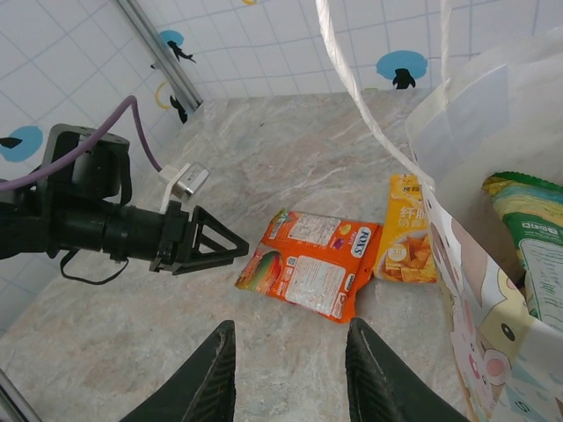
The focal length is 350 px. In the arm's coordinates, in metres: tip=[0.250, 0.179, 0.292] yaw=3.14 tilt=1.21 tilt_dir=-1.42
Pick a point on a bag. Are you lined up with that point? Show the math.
Bag: at (475, 299)
Spot straight below the gripper: below the image
Error right in the image ≈ 0.053 m
Error up in the image ≈ 0.018 m
Image right, in the arm's axes = (cos(yaw), sin(yaw)) = (cos(3.14), sin(3.14)) = (-1.000, 0.002)
Image up, in the arm's axes = (-sin(yaw), cos(yaw)) = (-0.002, -1.000)
Move = error right · image right + error up · image up = 0.053 · (-1.000, 0.002) + 0.018 · (-0.002, -1.000) = (-0.053, -0.018) m
New position = tip + move = (0.250, 0.179) + (-0.053, -0.018) = (0.197, 0.161) m
Distance to move = √((-0.053)² + (-0.018)²) = 0.056 m
Lined up (within 0.02 m)? 0.056 ≥ 0.02, so no
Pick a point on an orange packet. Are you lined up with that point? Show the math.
Orange packet: at (312, 272)
Spot straight below the gripper: below the image
Error right in the image ≈ -0.076 m
Error up in the image ≈ 0.185 m
Image right, in the arm's axes = (cos(yaw), sin(yaw)) = (cos(3.14), sin(3.14)) = (-1.000, 0.002)
Image up, in the arm's axes = (-sin(yaw), cos(yaw)) = (-0.002, -1.000)
Move = error right · image right + error up · image up = -0.076 · (-1.000, 0.002) + 0.185 · (-0.002, -1.000) = (0.076, -0.185) m
New position = tip + move = (0.250, 0.179) + (0.076, -0.185) = (0.326, -0.006) m
Distance to move = √(0.076² + (-0.185)²) = 0.200 m
Lined up (within 0.02 m)? 0.200 ≥ 0.02, so no
